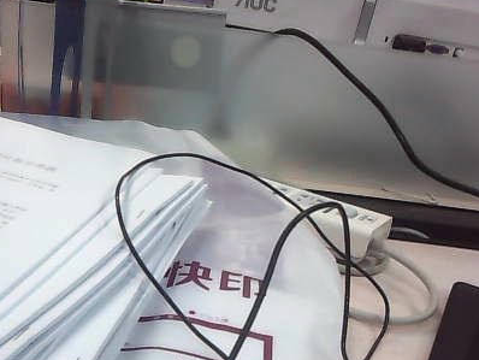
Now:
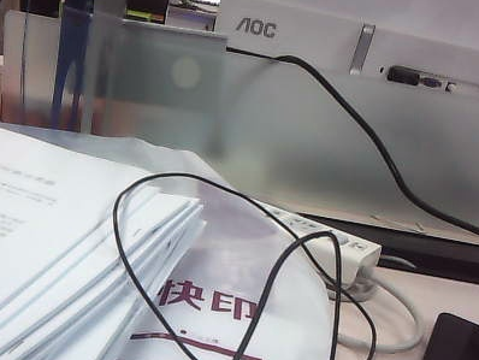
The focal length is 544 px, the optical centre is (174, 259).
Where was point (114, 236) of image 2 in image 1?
[118, 219]
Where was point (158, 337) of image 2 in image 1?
[166, 319]
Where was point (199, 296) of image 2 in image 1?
[207, 276]
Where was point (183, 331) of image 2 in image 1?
[192, 312]
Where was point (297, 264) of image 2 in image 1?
[306, 240]
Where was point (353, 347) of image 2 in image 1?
[365, 320]
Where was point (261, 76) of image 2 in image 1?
[263, 51]
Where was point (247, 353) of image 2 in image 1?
[256, 330]
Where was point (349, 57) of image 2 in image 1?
[353, 27]
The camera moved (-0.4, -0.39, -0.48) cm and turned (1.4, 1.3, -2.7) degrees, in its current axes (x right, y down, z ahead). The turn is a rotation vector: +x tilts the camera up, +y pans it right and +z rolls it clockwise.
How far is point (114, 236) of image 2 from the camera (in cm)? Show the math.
In image 1: (118, 219)
Lens distortion: small
Without the rotation = (118, 219) rotated by (-1.4, -1.3, 2.7) degrees = (107, 229)
Parallax in x = 107 - 114 = -7 px, too small to triangulate
Estimated depth ≈ 35.3 cm
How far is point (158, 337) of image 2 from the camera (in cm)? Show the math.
In image 1: (166, 319)
Lens distortion: small
Without the rotation = (166, 319) rotated by (-1.4, -1.3, 2.7) degrees = (150, 332)
Parallax in x = 150 - 158 = -8 px, too small to triangulate
Estimated depth ≈ 34.6 cm
